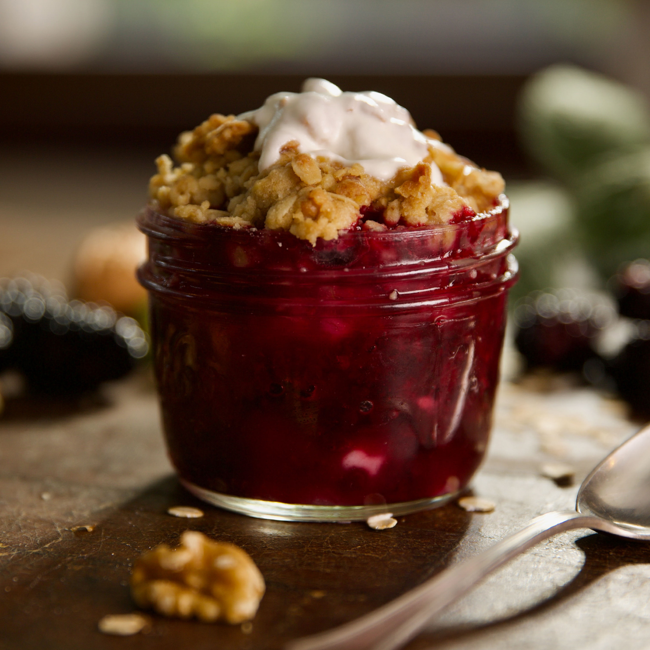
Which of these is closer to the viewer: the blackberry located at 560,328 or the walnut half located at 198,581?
The walnut half

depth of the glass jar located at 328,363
About 24 centimeters

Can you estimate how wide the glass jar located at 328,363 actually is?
About 6 centimeters

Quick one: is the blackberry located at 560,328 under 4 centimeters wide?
Yes

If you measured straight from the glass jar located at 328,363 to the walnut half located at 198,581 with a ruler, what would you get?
About 4 centimeters

